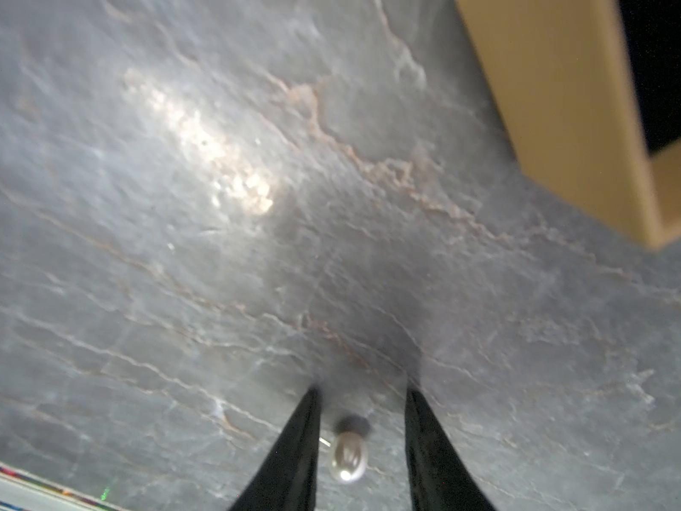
Q: So how far away from us is the spot at (141, 446) in this picture? Round it.
A: ~0.11 m
Q: Let me know the depth of the spot at (153, 359). Round it.
A: ~0.09 m
Q: Camera-to-spot at (646, 254) range? Round it.
A: ~0.07 m
Q: Check: the spot at (240, 263) nearer than 0.052 m to camera? (yes/no)
A: No
